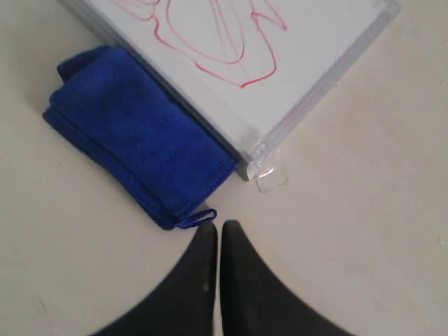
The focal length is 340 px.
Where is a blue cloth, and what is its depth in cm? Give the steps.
Position in the image: (110, 110)
Opposite edges: (62, 63), (205, 198)
Apparent span = sqrt((205 - 62)^2 + (198 - 63)^2) = 197 px
Physical span: about 15.7 cm
Distance = focal length * physical span / apparent span = 340 * 15.7 / 197 = 27.1 cm
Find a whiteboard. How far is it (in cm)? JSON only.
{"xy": [243, 59], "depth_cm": 35.0}
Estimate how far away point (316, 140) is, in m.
0.352
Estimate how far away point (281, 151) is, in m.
0.339
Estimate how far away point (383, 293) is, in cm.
33.2
